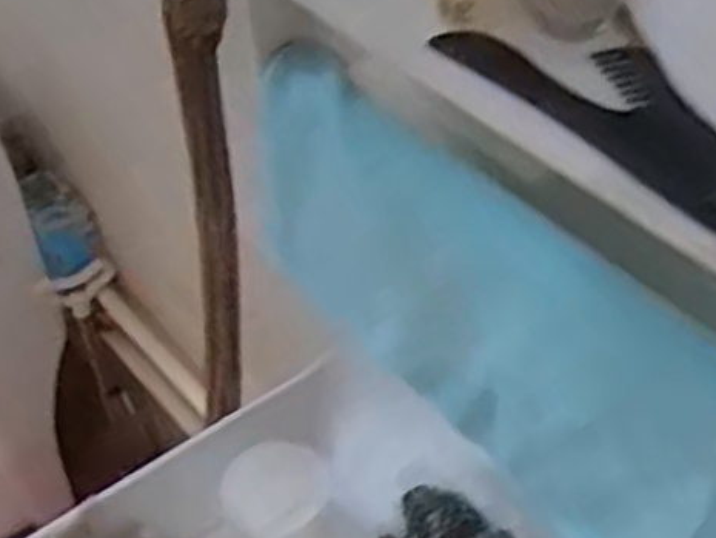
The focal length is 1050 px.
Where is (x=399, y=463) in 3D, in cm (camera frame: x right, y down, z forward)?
(3.3, 15.2, 81.9)

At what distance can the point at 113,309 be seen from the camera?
55.67 inches

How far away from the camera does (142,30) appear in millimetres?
1668

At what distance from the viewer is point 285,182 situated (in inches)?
26.71

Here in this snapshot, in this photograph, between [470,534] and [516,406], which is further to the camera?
[470,534]

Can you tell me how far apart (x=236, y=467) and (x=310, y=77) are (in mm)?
290

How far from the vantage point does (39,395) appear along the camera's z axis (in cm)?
148.1

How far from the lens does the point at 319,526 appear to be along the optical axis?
738 mm

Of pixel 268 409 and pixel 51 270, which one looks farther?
pixel 51 270

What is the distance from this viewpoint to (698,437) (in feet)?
1.434

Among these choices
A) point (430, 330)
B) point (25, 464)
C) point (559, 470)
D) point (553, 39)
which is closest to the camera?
point (553, 39)

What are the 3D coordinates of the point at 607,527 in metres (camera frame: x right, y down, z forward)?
(0.123, 0.127, 0.508)

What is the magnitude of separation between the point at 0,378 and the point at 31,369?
0.045m

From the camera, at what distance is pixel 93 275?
138.6 cm

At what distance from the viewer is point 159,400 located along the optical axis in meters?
1.493

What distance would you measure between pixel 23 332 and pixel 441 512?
86.3cm

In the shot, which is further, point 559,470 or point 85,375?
point 85,375

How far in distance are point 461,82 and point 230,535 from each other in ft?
1.326

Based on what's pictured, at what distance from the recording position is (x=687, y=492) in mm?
450

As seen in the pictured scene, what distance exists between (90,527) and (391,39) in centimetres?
40.6

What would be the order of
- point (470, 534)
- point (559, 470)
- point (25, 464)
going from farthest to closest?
point (25, 464), point (470, 534), point (559, 470)

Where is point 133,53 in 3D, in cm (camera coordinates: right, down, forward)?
(-35.4, -34.0, 169.7)

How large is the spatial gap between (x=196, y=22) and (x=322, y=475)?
328 mm
